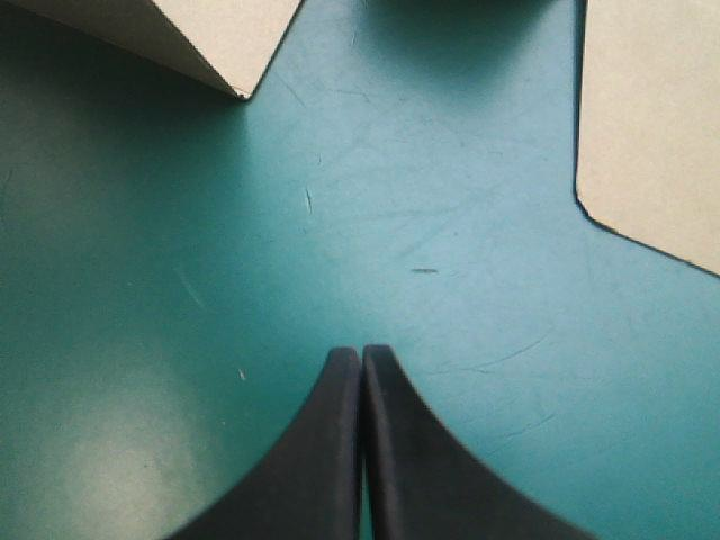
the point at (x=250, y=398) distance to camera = 19.0 centimeters
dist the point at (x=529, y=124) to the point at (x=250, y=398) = 14.4 centimeters
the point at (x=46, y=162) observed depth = 20.9 centimeters
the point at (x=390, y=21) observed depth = 22.3 centimeters
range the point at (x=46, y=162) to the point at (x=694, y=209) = 23.9 centimeters
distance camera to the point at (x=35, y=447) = 18.7 centimeters
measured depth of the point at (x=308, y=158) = 21.0 centimeters
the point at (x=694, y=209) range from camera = 20.5 centimeters
